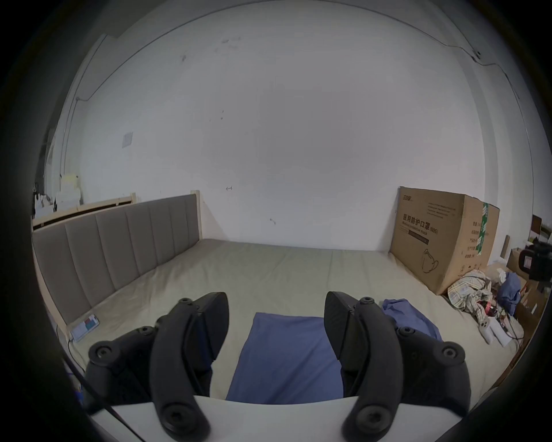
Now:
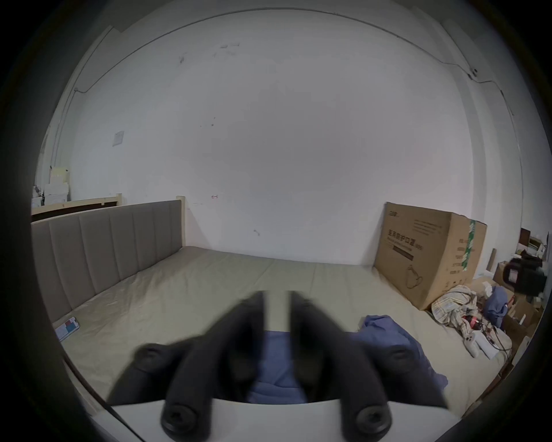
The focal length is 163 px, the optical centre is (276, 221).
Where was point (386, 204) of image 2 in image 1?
[400, 188]
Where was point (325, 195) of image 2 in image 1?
[339, 182]
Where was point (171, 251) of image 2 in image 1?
[189, 244]
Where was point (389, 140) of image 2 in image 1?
[399, 124]
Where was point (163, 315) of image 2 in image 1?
hidden
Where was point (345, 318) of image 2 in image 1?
hidden
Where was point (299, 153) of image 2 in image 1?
[310, 141]
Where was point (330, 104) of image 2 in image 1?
[337, 90]
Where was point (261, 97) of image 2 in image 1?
[268, 88]
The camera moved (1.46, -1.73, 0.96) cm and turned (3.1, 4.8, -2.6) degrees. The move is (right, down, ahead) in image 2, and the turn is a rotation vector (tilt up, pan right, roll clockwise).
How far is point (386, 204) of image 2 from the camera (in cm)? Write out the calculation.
Match in image 1: (400, 188)
Lens distortion: too large to triangulate
Depth ≈ 102.6 cm
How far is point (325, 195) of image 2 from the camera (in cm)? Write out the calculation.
Match in image 1: (339, 182)
Lens distortion: small
Without the rotation = (339, 182) rotated by (-3.1, -4.8, 2.6) degrees = (325, 195)
Shift in x = 325 - 325 = 0 px, too small to triangulate
Depth ≈ 106.4 cm
